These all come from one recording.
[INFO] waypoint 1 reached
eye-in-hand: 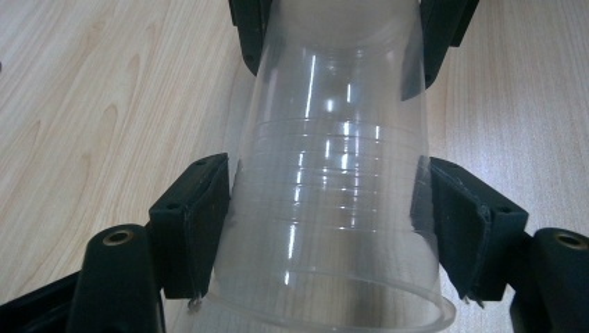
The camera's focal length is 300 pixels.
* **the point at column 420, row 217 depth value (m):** 0.077
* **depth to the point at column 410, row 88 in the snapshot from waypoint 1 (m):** 0.085
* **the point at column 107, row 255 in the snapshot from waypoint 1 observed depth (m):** 0.060
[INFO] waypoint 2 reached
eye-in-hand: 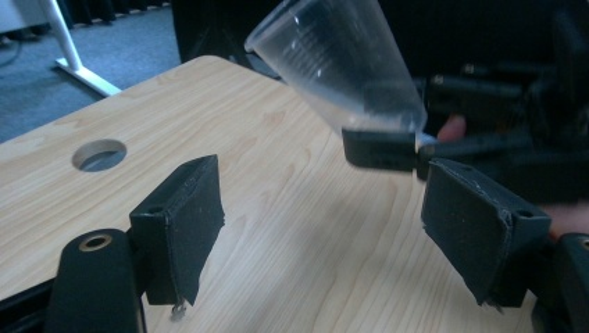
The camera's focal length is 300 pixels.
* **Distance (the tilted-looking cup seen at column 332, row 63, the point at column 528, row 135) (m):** 0.097
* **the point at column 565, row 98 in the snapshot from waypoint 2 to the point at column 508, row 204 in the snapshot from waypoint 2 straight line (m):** 0.121
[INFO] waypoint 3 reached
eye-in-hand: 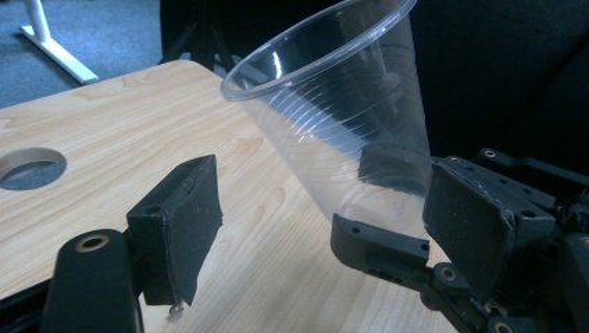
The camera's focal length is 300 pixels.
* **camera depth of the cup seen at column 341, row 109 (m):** 0.091
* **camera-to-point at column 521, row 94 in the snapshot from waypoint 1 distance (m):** 0.166
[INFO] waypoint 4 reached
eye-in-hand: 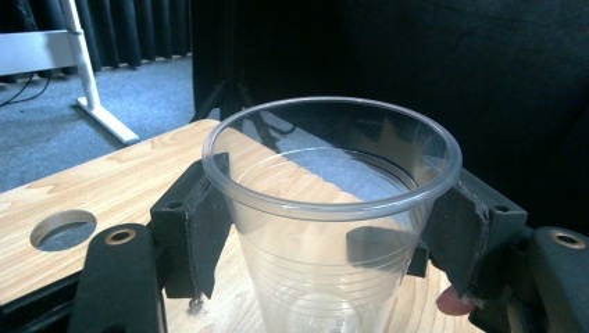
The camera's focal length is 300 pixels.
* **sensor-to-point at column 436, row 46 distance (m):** 0.914
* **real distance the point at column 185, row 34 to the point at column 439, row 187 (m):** 2.506
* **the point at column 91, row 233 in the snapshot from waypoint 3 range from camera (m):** 0.068
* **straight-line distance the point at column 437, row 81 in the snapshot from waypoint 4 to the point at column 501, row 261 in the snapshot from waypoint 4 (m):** 1.001
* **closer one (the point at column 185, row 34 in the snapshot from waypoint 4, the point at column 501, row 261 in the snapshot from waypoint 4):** point at column 501, row 261 in the snapshot from waypoint 4
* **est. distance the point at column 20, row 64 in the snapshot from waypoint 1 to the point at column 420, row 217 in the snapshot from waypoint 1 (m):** 0.362
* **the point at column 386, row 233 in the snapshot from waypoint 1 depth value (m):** 0.072
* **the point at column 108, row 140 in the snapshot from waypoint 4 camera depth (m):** 1.341
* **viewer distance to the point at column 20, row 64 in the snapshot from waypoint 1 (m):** 0.275
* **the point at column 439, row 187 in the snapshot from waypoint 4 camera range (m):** 0.069
